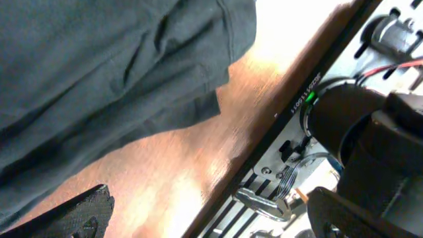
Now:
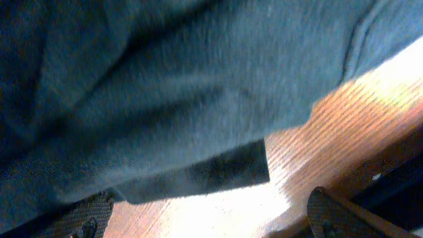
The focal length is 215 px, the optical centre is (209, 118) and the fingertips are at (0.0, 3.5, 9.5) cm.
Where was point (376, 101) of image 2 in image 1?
[260, 68]
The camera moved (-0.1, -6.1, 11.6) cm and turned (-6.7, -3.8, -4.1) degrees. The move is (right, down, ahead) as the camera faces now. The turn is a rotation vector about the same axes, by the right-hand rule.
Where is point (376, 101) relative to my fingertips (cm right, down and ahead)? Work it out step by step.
Same point in image 1: (260, 68)
Lens distortion: small
Without the rotation = (260, 68) rotated by (6.7, 3.8, 4.1) degrees = (282, 44)
Disparity in x = 282 - 376 = -94 px
Pixels from centre = 282 - 209 = 73 px
Depth = (focal length * move right - pixels from centre * move ahead) / disparity = (215 * (-0.1) - 73 * 11.6) / (-94) = (-21.5 - 846.8) / (-94) = -868.3 / (-94) = 9.2 cm
Right of the camera = (x - centre x) * depth / focal length = (376 - 209) * 9.2 / 215 = 7.1 cm
Down from the camera = (y - centre y) * depth / focal length = (101 - 118) * 9.2 / 215 = -0.7 cm
From the fingertips = (right, down, depth) - fingertips = (7.1, -0.7, 9.2) - (0.0, 3.5, 9.5) = (7.1, -4.2, -0.3) cm
Would closing now pinch that exact spot? no
